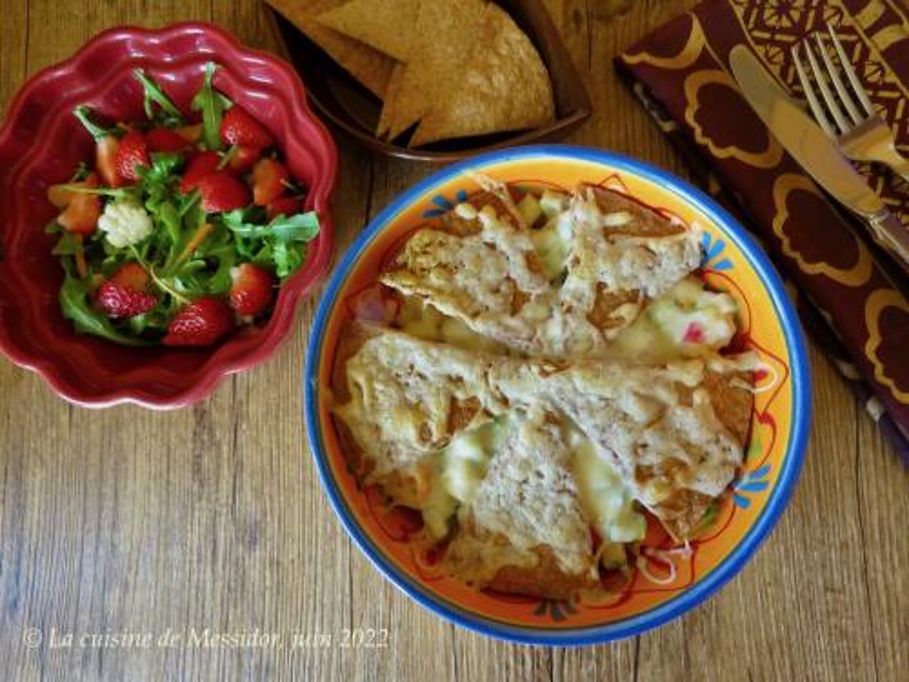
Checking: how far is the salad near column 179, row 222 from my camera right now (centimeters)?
57.8 cm
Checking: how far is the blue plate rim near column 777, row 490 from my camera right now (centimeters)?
52.7 cm
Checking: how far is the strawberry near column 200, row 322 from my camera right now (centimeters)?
56.6 cm
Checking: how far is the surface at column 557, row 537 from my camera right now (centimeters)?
53.6 cm
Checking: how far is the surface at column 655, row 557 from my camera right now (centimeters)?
54.6 cm
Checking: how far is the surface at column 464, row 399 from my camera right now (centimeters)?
54.6 cm
